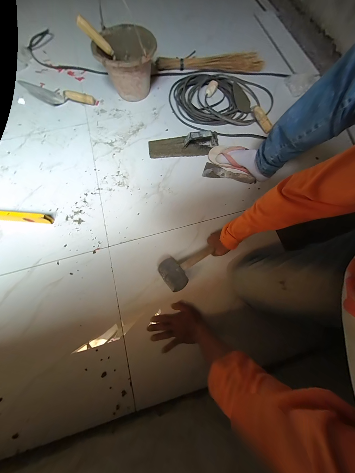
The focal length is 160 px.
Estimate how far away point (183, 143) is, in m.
0.632
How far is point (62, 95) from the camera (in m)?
0.721
